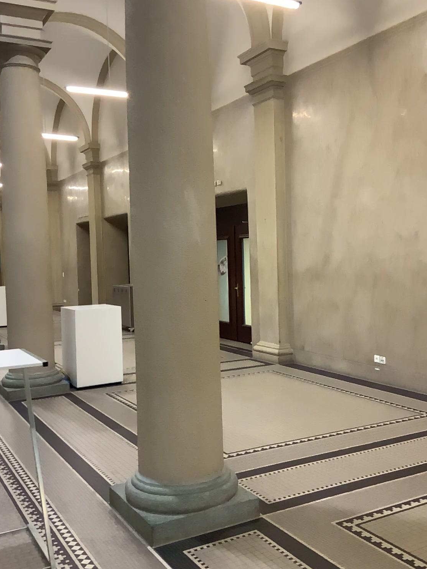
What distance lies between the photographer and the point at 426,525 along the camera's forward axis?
355 cm

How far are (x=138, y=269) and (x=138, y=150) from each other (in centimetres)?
70

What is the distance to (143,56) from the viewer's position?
11.7 feet

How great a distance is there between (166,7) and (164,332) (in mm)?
1921

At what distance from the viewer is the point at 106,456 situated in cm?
486

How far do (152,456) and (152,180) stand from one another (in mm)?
1655

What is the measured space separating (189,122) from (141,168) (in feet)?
1.32

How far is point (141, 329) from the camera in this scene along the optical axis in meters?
3.69

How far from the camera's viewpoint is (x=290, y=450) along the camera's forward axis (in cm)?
492

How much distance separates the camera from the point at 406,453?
481cm

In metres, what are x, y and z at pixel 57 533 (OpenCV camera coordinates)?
(-0.85, 1.37, 3.42)

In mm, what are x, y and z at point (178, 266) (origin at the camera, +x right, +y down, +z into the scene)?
(-208, -109, 3653)

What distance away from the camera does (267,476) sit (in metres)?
4.37

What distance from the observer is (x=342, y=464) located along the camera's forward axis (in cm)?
459

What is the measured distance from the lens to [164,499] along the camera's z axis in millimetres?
3614

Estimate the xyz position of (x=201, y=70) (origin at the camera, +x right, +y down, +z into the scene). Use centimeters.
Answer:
(-7, -129, 369)
